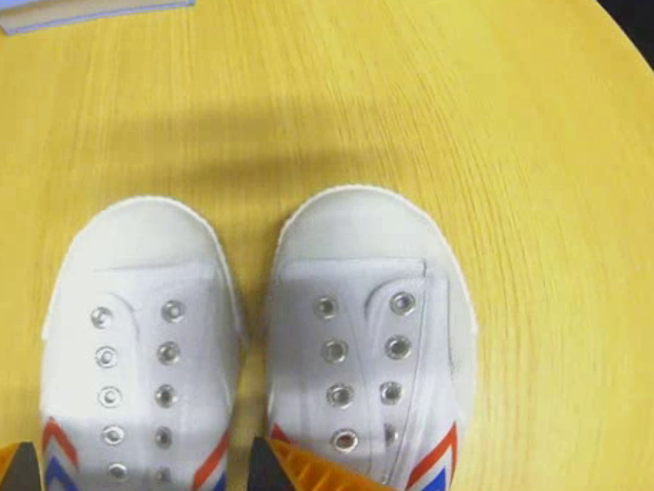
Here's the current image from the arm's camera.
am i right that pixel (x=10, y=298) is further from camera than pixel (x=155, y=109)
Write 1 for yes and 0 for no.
0
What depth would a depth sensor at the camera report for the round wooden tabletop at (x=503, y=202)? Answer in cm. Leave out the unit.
23.3
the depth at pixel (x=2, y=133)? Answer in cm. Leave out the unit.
24.6
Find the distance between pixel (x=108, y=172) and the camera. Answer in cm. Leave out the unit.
23.5
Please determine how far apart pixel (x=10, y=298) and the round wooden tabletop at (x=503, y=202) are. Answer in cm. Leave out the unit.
26.8
